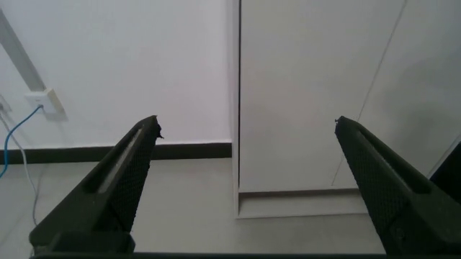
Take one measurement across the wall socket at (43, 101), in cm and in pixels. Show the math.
Actual span ≈ 6.0 cm
Endpoints: (41, 91), (46, 113)
Apparent span = √((46 − 41)² + (113 − 91)²) = 23 px
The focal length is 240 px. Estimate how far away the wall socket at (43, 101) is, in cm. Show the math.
Distance from the camera = focal length × actual span / apparent span = 240 × 6.0 / 23 = 62.6 cm
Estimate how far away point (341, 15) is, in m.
0.305
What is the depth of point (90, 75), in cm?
58.3
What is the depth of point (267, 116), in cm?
39.9
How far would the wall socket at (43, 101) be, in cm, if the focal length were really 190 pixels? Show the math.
Distance from the camera = focal length × actual span / apparent span = 190 × 6.0 / 23 = 49.6 cm
